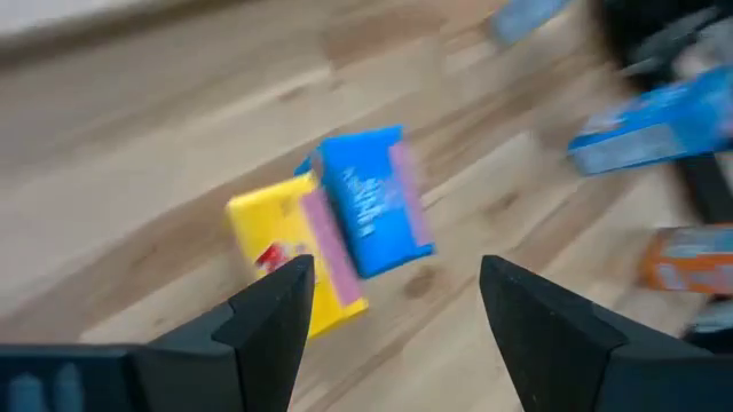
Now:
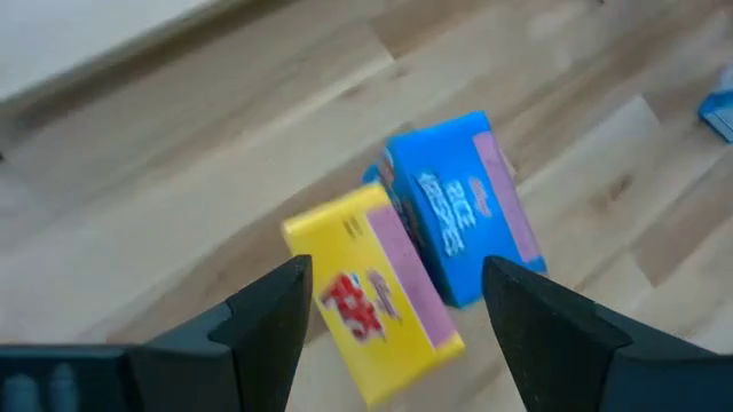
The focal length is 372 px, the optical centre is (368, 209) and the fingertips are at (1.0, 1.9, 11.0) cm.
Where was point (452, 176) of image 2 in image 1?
[370, 175]
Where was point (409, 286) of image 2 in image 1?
[328, 258]
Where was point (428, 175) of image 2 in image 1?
[351, 172]
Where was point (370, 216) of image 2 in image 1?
[303, 200]
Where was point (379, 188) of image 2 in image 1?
[312, 178]
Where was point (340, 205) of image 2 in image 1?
[279, 189]
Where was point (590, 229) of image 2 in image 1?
[480, 233]
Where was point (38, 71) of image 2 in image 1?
out of view
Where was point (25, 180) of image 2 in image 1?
out of view
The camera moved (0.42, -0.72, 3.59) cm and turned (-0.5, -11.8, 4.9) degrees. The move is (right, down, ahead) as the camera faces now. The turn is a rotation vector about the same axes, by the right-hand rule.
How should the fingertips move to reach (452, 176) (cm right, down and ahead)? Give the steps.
Same point in image 1: (370, 175)
Lens distortion: small
Without the rotation = (370, 175) rotated by (0.5, 11.8, -4.9) degrees = (445, 168)
Shift in y = 168 - 176 = -8 px, too small to triangulate
Estimated depth: about 14.6 cm
Right of the camera = (x - centre x) * depth / focal length = (452 - 368) * 14.6 / 372 = 3.3 cm
Down from the camera = (y - centre y) * depth / focal length = (176 - 209) * 14.6 / 372 = -1.3 cm
From the fingertips = (right, down, depth) - fingertips = (3.3, -1.3, 14.6) - (1.0, 1.9, 11.0) = (2.3, -3.2, 3.6) cm
Between the fingers? no
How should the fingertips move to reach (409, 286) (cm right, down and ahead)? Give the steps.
Same point in image 1: (328, 258)
Lens distortion: small
Without the rotation = (328, 258) rotated by (0.5, 11.8, -4.9) degrees = (409, 255)
Shift in y = 255 - 286 = -31 px
Pixels from centre = 255 - 209 = 46 px
Depth = (focal length * move down - pixels from centre * move ahead) / shift = (372 * (-0.72) - 46 * 3.59) / (-31) = (-267.84 - 165.14) / (-31) = -432.98 / (-31) = 14.0 cm
Right of the camera = (x - centre x) * depth / focal length = (409 - 368) * 14.0 / 372 = 1.5 cm
Down from the camera = (y - centre y) * depth / focal length = (286 - 209) * 14.0 / 372 = 2.9 cm
From the fingertips = (right, down, depth) - fingertips = (1.5, 2.9, 14.0) - (1.0, 1.9, 11.0) = (0.5, 1.0, 3.0) cm
Between the fingers? no
